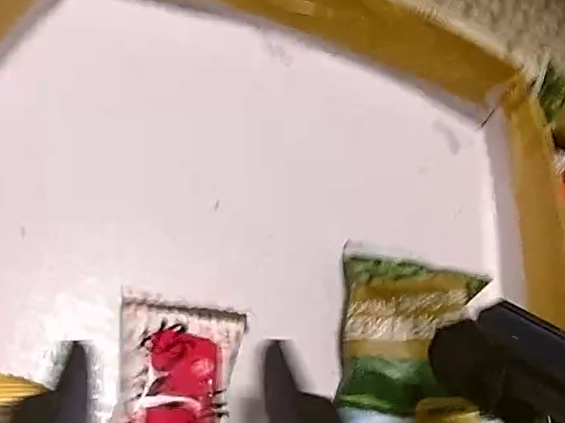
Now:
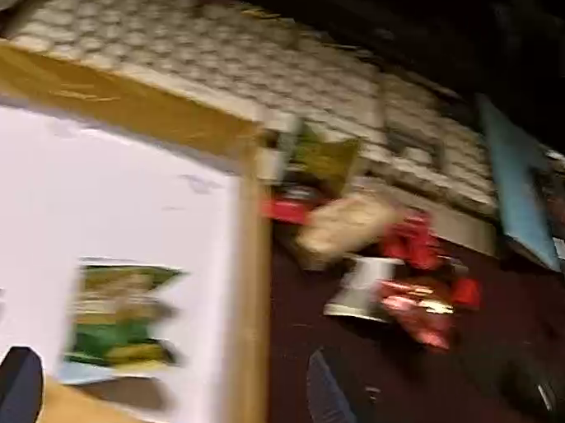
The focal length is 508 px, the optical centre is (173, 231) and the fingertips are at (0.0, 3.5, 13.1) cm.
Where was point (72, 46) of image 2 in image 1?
out of view
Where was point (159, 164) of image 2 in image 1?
[409, 109]
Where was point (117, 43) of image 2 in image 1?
out of view
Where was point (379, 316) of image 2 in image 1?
out of view
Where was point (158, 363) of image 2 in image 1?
[480, 419]
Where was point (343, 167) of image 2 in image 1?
out of view
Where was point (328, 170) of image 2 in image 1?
out of view
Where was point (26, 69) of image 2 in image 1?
out of view
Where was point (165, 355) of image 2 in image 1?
[487, 407]
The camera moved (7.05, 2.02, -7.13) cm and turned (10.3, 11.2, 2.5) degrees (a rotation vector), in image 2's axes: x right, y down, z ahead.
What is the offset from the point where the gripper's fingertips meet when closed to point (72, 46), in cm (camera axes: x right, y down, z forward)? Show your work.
Same point in image 1: out of view, so can't triangulate
Estimated depth ~ 33.1 cm
Right of the camera ~ -7.0 cm
Down from the camera ~ -12.8 cm
Offset = (right, down, depth) - fingertips = (-7.0, -12.8, 33.1) - (0.0, 3.5, 13.1) = (-7.0, -16.3, 20.0) cm
Is that point where the fingertips would close? no
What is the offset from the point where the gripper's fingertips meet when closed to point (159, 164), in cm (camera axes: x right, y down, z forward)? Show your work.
Same point in image 1: (409, 109)
Lens distortion: too large to triangulate
Estimated depth ~ 30.7 cm
Right of the camera = (x - centre x) * depth / focal length = (159 - 173) * 30.7 / 508 = -0.8 cm
Down from the camera = (y - centre y) * depth / focal length = (164 - 231) * 30.7 / 508 = -4.0 cm
Offset = (right, down, depth) - fingertips = (-0.8, -4.0, 30.7) - (0.0, 3.5, 13.1) = (-0.8, -7.5, 17.6) cm
Is that point where the fingertips would close? no
